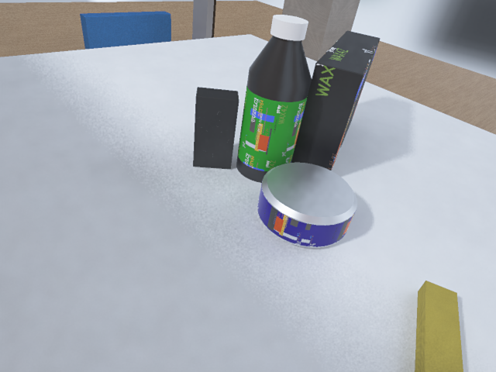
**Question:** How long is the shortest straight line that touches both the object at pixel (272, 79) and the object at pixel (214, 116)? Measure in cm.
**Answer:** 0.6

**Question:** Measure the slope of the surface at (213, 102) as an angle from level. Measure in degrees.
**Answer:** 89

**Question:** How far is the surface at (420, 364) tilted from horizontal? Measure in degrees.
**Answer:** 90

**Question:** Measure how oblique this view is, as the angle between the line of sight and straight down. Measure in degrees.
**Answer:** 53

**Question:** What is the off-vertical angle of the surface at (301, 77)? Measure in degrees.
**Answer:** 29

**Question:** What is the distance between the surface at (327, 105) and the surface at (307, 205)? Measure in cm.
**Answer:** 11.0

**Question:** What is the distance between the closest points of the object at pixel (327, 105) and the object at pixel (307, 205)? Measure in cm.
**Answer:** 2.8

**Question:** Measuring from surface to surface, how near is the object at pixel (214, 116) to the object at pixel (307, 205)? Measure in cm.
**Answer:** 5.2

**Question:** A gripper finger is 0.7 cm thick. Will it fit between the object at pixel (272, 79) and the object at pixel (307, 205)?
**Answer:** Yep.

